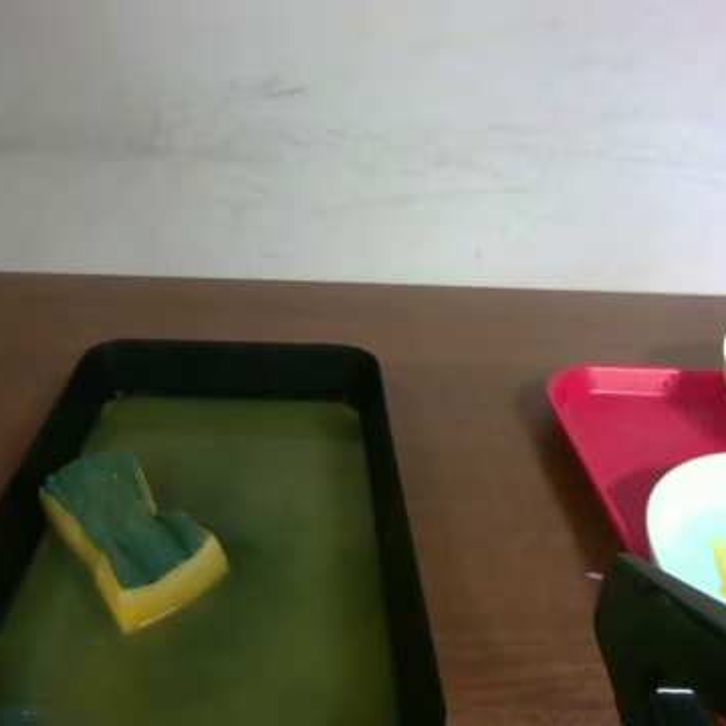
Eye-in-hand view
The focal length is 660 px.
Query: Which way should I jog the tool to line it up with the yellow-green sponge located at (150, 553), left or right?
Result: Easy: left.
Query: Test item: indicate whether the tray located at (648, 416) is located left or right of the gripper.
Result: Right for the tray located at (648, 416).
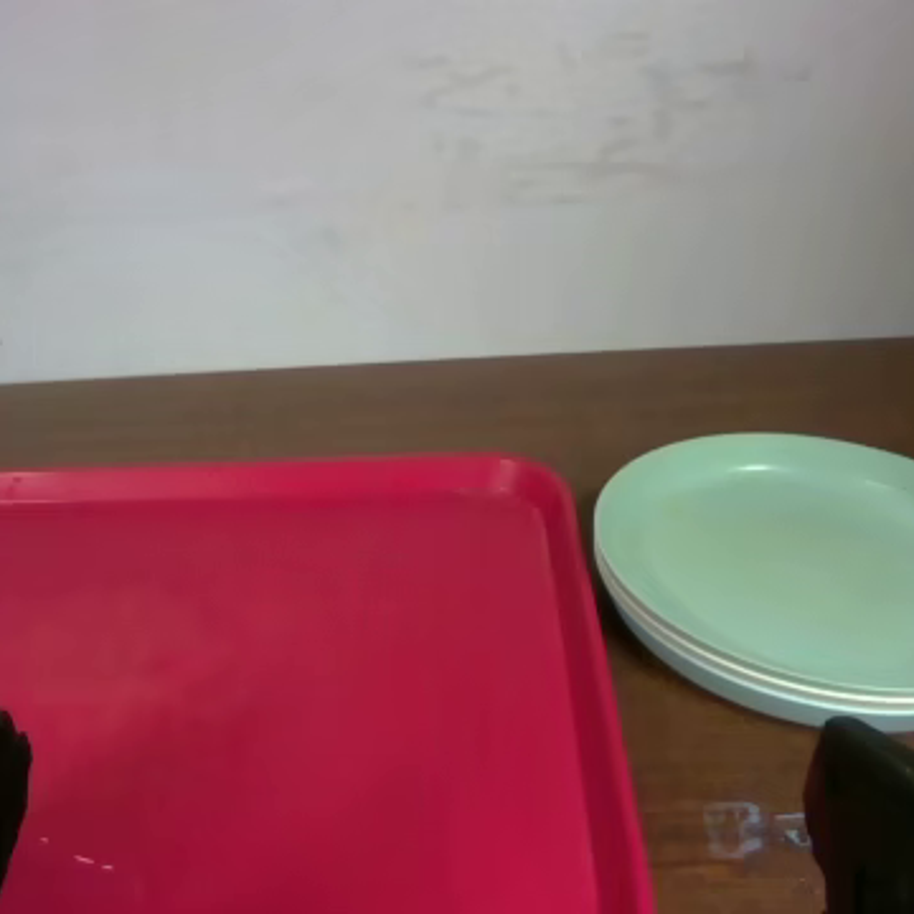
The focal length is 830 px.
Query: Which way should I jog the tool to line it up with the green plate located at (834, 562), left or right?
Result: Easy: right.
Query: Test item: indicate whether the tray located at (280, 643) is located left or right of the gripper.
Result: Left for the tray located at (280, 643).
